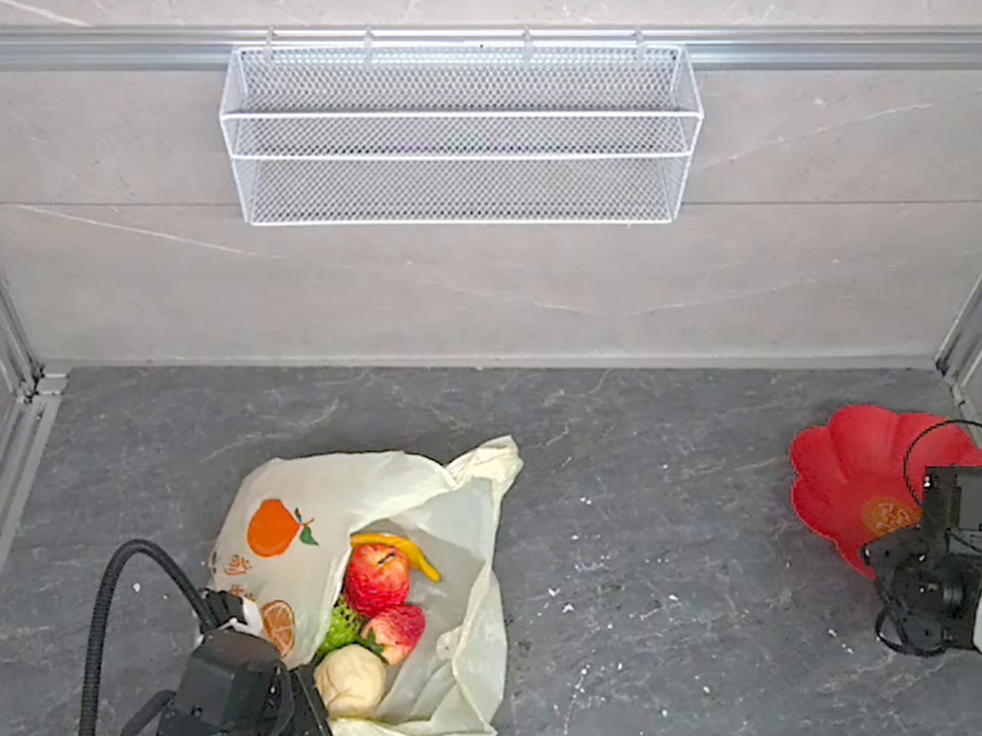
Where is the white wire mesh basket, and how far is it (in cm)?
(395, 146), 95.4 cm
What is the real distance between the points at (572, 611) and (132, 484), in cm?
51.8
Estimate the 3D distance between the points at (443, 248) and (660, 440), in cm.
34.2
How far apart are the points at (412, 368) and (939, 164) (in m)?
0.634
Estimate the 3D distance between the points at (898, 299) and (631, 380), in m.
0.337
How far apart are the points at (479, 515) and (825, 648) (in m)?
0.395
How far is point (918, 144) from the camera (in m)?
1.027
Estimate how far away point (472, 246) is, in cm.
113.4
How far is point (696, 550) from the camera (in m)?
1.058
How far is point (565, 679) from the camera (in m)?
0.963
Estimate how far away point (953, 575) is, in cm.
70.1
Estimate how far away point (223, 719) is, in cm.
65.9
